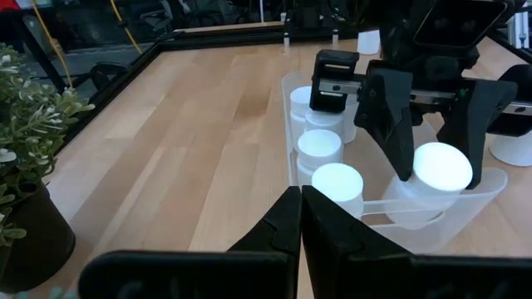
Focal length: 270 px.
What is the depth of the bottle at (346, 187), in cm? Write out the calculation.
Physical size ≈ 3.8 cm
Opposite edges: (320, 167), (362, 199)
Size in the image = √((362 - 320)² + (199 - 167)²) = 53 px
Distance from the camera = focal length · physical size / size in the image = 270 · 3.8 / 53 = 19.4 cm
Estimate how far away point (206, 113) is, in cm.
42.1
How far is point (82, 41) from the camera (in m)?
3.16
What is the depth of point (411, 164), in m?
0.17
